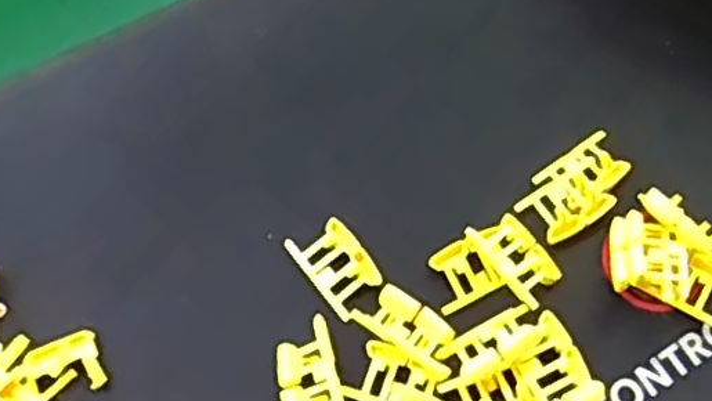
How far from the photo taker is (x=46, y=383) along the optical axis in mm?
352

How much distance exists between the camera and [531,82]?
42.0cm

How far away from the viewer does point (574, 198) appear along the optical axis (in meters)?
0.377

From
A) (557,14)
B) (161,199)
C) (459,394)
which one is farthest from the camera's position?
(557,14)

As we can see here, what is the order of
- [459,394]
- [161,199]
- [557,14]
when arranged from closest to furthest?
[459,394] < [161,199] < [557,14]

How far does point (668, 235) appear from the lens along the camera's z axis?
0.364 m

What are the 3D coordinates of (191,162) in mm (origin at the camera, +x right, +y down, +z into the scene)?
(-75, -18, 392)

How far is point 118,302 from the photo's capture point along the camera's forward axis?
36.7cm

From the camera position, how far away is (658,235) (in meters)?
0.366

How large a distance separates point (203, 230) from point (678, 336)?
0.216 m

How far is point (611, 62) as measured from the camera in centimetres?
42.1

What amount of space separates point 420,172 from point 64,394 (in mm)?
184

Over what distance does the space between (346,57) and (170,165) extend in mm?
100

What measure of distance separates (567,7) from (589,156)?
0.086m

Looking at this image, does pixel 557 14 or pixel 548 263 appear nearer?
pixel 548 263

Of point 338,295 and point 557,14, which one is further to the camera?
point 557,14

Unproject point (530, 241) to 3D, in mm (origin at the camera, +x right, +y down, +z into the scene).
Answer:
(78, 18, 369)

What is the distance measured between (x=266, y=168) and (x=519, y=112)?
129mm

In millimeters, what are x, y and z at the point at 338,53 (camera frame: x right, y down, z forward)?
(-8, -73, 416)

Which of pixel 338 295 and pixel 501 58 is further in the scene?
pixel 501 58

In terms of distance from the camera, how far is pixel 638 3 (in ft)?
1.373

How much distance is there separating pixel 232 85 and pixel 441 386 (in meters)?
0.174

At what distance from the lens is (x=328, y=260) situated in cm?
37.1
